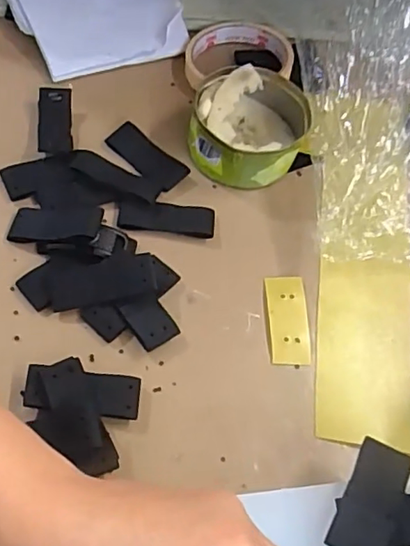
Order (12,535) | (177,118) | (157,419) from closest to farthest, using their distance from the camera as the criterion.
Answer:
(12,535) < (157,419) < (177,118)

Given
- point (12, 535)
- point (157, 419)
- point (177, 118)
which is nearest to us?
point (12, 535)

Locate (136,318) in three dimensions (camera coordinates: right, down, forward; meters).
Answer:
(-0.044, 0.029, 0.342)

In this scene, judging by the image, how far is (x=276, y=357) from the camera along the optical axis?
1.179 ft

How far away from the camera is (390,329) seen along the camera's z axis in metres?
0.39

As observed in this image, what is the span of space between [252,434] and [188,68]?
1.003ft

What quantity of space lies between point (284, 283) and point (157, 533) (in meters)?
0.22

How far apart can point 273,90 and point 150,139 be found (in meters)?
0.10

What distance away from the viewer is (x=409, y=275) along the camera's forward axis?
0.41 meters

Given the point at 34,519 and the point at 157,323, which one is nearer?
the point at 34,519

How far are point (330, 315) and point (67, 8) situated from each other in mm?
337

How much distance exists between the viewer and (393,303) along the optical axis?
399mm

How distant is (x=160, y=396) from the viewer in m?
0.33

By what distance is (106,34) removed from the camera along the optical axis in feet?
1.50

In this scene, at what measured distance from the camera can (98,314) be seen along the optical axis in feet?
1.12

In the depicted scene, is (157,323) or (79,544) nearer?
(79,544)

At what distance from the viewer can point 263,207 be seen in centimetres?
41.9

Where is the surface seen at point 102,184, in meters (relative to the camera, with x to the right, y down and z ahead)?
(-0.075, -0.062, 0.391)

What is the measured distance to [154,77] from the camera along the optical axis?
47.8 centimetres

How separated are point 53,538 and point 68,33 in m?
0.40

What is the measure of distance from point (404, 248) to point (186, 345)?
0.588 ft

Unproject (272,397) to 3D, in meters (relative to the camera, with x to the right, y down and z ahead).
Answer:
(0.040, 0.078, 0.346)
